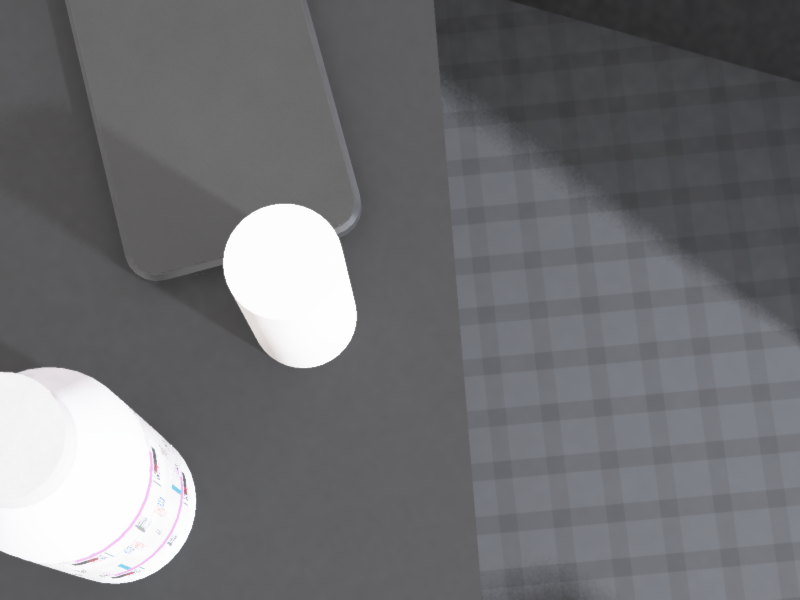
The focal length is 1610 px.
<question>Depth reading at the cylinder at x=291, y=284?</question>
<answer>I'd estimate 444 mm.</answer>
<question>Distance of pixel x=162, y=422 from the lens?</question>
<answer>Approximately 505 mm.</answer>
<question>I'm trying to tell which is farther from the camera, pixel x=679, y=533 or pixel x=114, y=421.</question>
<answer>Pixel x=679, y=533 is further away.</answer>
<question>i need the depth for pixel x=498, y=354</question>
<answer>That's 723 mm.</answer>
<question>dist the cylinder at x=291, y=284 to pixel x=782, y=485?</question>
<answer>Just about 339 mm.</answer>
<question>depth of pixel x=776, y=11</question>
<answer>That's 686 mm.</answer>
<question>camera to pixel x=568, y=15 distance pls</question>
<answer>Roughly 755 mm from the viewpoint.</answer>
